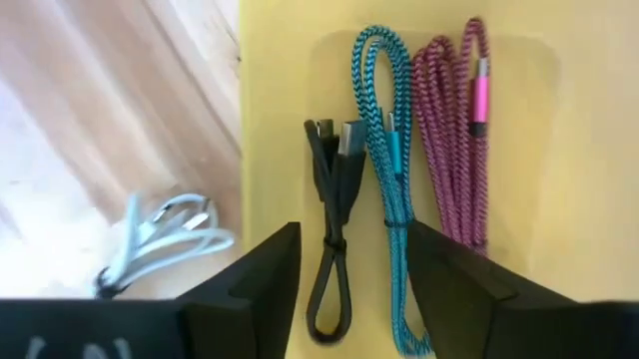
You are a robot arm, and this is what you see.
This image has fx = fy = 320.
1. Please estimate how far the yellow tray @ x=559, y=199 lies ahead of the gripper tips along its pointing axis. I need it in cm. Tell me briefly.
Roughly 3.5 cm ahead of the tips.
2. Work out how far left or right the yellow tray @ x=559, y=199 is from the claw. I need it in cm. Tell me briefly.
It's 9.3 cm to the right.
